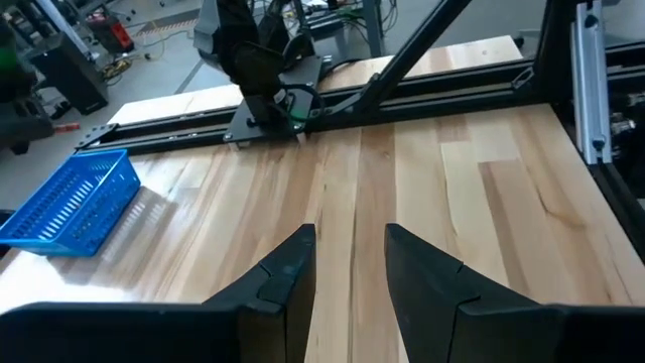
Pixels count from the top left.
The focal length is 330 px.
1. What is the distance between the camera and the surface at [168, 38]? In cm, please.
Roughly 406.5 centimetres
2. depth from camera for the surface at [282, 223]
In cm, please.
Roughly 36.6 centimetres
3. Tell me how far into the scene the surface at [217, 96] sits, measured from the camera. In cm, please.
Roughly 61.2 centimetres
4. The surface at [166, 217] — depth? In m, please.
Roughly 0.425 metres
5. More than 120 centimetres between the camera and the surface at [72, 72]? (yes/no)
Yes
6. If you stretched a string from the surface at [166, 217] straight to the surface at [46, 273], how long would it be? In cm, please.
Roughly 16.3 centimetres
